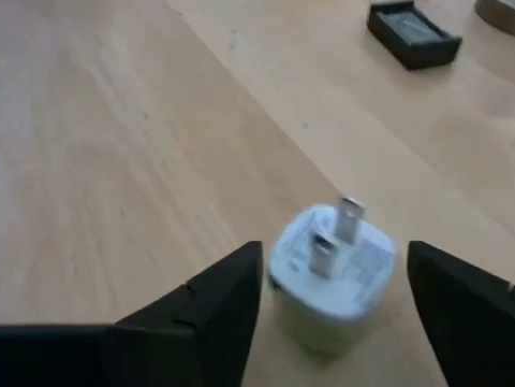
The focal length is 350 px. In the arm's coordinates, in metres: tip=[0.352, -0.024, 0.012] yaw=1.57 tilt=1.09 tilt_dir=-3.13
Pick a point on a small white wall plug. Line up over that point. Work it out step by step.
Small white wall plug: at (330, 276)
Spot straight below the gripper: (334, 254)
Error right in the picture: about -0.003 m
Error up in the picture: about -0.017 m
Picture right, in the arm's axes = (cos(yaw), sin(yaw)) = (cos(1.57), sin(1.57)) = (0.001, 1.000)
Picture up, in the arm's axes = (-sin(yaw), cos(yaw)) = (-1.000, 0.001)
Move = error right * picture right + error up * picture up = -0.003 * (0.001, 1.000) + (-0.017) * (-1.000, 0.001) = (0.017, -0.003) m
Target = tip + move = (0.352, -0.024) + (0.017, -0.003) = (0.369, -0.027) m
Length of the move = sqrt(0.017^2 + (-0.003)^2) = 0.017 m
Already lined up (within 0.02 m)? 0.017 < 0.02, so yes
